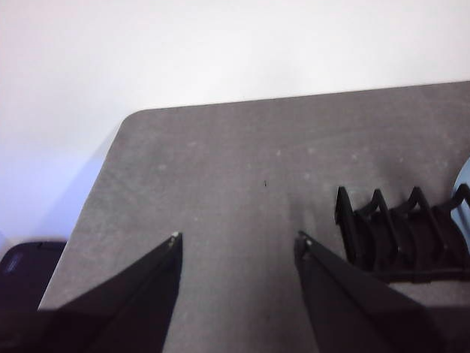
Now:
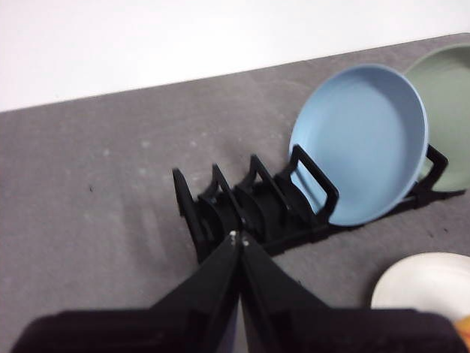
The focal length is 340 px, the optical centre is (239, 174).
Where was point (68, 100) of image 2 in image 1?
[251, 100]
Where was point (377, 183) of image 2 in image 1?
out of view
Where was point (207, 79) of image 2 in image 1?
[375, 90]
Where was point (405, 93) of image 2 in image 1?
out of view
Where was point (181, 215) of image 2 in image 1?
[336, 223]
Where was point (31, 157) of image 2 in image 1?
[223, 148]
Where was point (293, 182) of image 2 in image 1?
[452, 217]
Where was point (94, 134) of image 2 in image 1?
[270, 135]
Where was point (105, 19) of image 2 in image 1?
[296, 35]
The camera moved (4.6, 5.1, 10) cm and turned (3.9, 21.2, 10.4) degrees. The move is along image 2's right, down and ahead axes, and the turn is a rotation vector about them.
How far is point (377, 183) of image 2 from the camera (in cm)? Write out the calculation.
In image 1: out of view, so can't triangulate
Depth by eye ~ 40.8 cm
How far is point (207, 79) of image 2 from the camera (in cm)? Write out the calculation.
In image 1: (375, 90)
Lens distortion: small
Corrected for the turn = (375, 90) rotated by (-3.9, -21.2, -10.4) degrees = (229, 109)
Parallax in y = 109 - 79 = 30 px
Pixels from centre = 109 - 174 = -65 px
Depth = (focal length * move down - pixels from centre * move ahead) / parallax = (340 * 5.1 - (-65) * 10) / 30 = (1734 - (-650)) / 30 = 2384 / 30 = 79.5 cm
